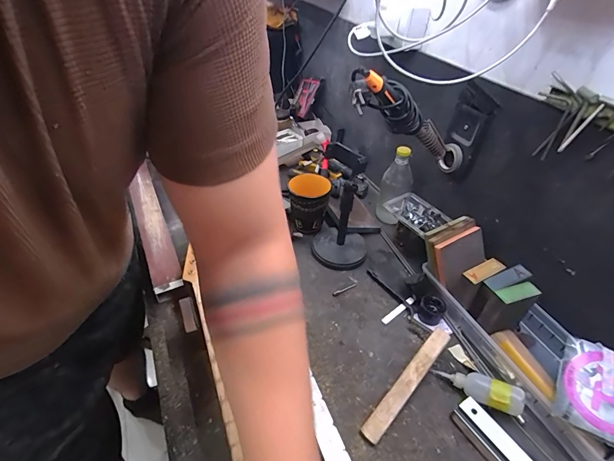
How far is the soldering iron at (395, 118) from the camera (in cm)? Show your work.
Edge pixels: (350, 90), (445, 146)
Physical span across the line of sight ≈ 17.2 cm
Span in pixels = sqrt((445 - 350)^2 + (146 - 90)^2) = 110 px
Focal length ≈ 350 px
Depth = focal length * physical span / span in pixels = 350 * 17.2 / 110 = 54.7 cm
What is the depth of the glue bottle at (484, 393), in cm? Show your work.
Edge pixels: (432, 370), (524, 405)
Physical span across the line of sight ≈ 14.1 cm
Span in pixels = sqrt((524 - 432)^2 + (405 - 370)^2) = 98 px
Depth = focal length * physical span / span in pixels = 350 * 14.1 / 98 = 50.4 cm
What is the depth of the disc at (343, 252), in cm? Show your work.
Edge pixels: (312, 241), (365, 257)
Physical span across the line of sight ≈ 11.5 cm
Span in pixels = sqrt((365 - 312)^2 + (257 - 241)^2) = 55 px
Depth = focal length * physical span / span in pixels = 350 * 11.5 / 55 = 73.2 cm
